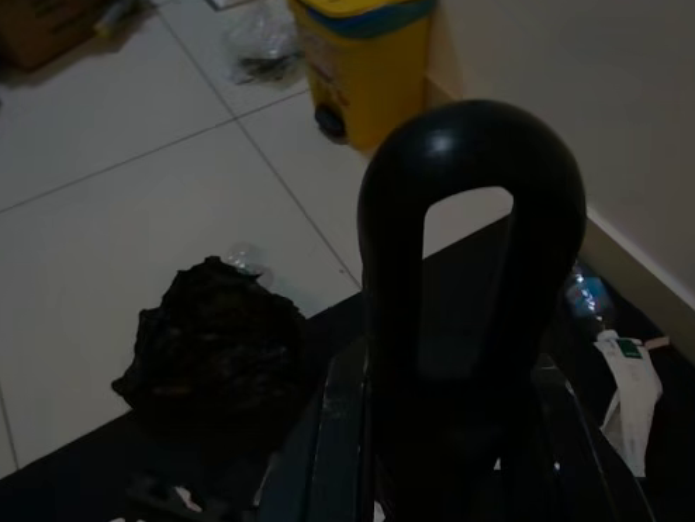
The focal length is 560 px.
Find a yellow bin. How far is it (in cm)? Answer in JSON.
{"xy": [362, 3], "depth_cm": 81.8}
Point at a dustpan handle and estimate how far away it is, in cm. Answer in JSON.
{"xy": [466, 145], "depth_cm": 6.2}
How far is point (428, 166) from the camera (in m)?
0.06
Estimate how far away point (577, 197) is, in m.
0.07
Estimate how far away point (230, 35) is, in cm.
110.3
